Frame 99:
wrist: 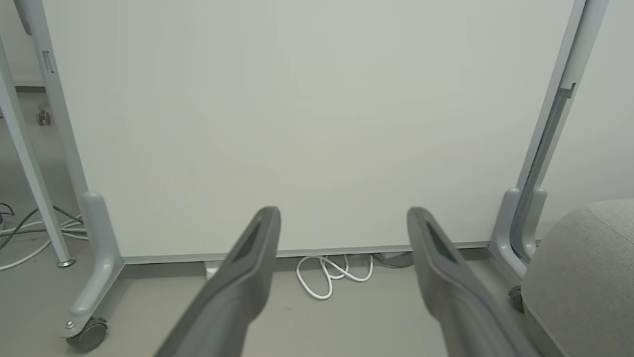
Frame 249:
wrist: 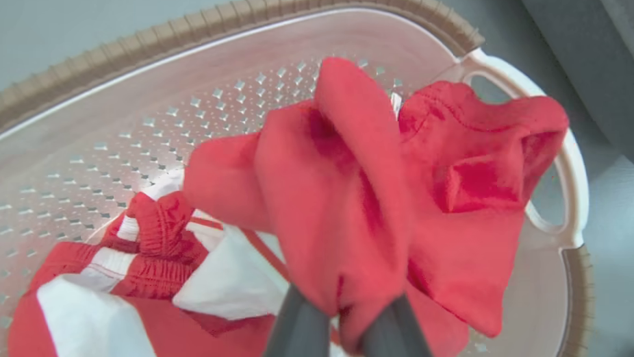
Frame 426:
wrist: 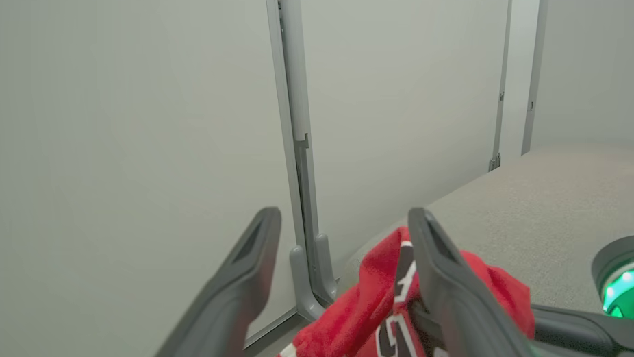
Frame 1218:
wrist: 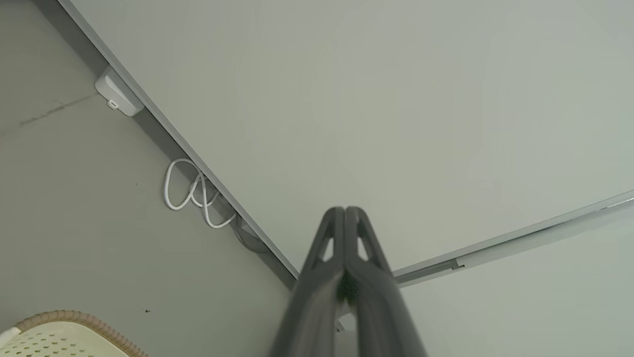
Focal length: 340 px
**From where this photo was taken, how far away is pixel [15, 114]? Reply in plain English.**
About 565mm.

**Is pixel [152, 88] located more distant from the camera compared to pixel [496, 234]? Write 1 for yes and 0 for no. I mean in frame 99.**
0

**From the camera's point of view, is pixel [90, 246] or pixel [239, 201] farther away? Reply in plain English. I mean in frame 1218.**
Pixel [239, 201] is the more distant one.

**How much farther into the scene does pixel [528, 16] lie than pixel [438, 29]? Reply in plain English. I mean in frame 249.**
Estimated 207mm.

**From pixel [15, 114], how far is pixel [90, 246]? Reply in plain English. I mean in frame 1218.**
That's roughly 238mm.

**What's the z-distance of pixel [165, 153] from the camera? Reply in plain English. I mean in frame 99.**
About 695mm from the camera.

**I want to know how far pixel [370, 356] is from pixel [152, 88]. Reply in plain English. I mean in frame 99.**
The distance is about 653mm.

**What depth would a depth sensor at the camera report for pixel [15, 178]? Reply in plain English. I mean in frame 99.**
1303mm from the camera.

